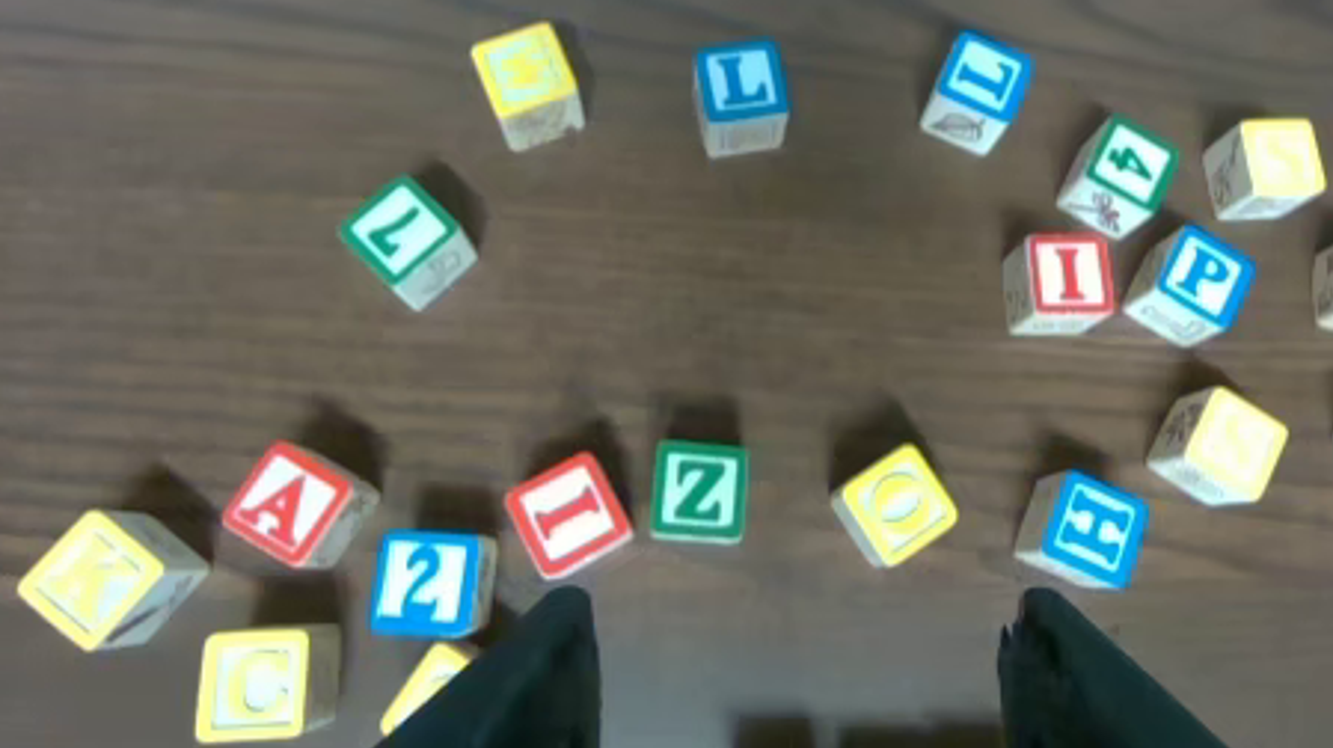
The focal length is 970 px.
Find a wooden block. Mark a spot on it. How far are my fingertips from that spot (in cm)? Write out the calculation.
Where the fingertips would meet: at (784, 645), depth ≈ 9.5 cm
Wooden block: at (895, 509), depth ≈ 31.5 cm
Ahead = object depth - fingertip depth = 31.5 - 9.5 = 22.0 cm
Right of the fingertips ≈ 3.4 cm
Down from the fingertips ≈ 3.3 cm
Total distance = sqrt(ahead^2 + right^2 + down^2) = sqrt(22.0^2 + 3.4^2 + 3.3^2) = 22.5 cm
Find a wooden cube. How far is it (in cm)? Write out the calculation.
Pixel: (268, 669)
Edge pixels: (268, 627), (268, 740)
Size in the image = 740 - 627 = 113 px
Actual size ≈ 3.2 cm
Depth = focal length * actual size / size in the image = 970 * 3.2 / 113 = 27.5 cm
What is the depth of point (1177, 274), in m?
0.347
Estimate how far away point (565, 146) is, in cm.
36.7
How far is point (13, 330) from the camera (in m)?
0.328
